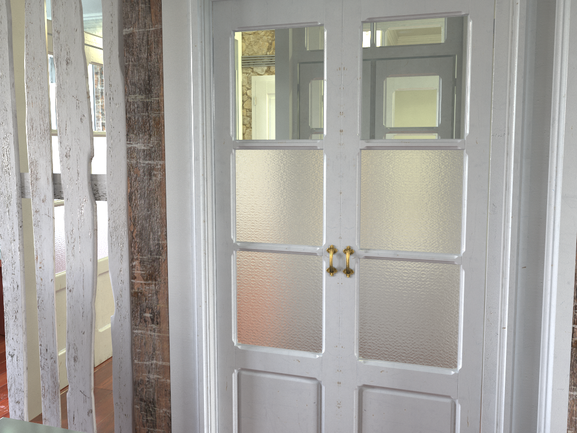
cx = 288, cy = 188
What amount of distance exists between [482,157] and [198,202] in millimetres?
1073

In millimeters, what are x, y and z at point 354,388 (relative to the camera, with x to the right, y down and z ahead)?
(257, 776, 1935)

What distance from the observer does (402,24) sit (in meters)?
1.78

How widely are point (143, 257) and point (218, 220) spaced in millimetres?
368

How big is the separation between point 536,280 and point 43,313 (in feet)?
6.89

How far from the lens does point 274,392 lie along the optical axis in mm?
2044

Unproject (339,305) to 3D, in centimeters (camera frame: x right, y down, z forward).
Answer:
(20, 45, 192)

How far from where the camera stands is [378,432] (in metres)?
1.93

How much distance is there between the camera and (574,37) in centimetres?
148

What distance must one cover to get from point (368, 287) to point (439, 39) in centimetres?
94

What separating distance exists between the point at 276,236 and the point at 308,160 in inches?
13.0

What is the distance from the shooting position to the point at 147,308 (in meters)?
2.11

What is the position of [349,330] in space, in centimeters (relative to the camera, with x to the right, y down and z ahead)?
(24, 54, 192)

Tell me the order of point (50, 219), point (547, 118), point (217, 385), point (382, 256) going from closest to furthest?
point (547, 118) → point (382, 256) → point (217, 385) → point (50, 219)

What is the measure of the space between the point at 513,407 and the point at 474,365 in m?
0.17

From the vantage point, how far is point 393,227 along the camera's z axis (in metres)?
1.85

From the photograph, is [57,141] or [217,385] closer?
[217,385]

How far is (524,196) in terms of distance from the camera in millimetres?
1655

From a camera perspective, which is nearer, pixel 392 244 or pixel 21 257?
pixel 392 244

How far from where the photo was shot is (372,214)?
1872 millimetres

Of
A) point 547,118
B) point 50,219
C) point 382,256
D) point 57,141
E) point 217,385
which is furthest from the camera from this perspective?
point 57,141

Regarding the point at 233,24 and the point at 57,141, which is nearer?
the point at 233,24

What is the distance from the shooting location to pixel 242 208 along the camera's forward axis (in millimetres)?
2019
